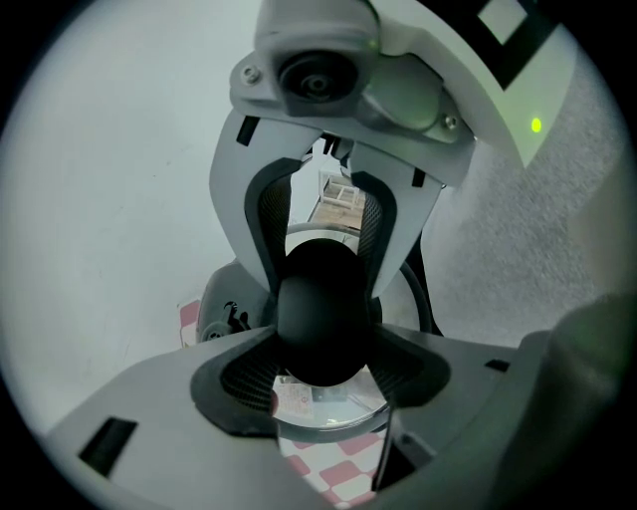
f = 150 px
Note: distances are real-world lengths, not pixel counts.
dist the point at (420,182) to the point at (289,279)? 0.10m
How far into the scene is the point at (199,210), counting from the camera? 0.37m
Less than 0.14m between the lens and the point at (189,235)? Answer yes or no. No
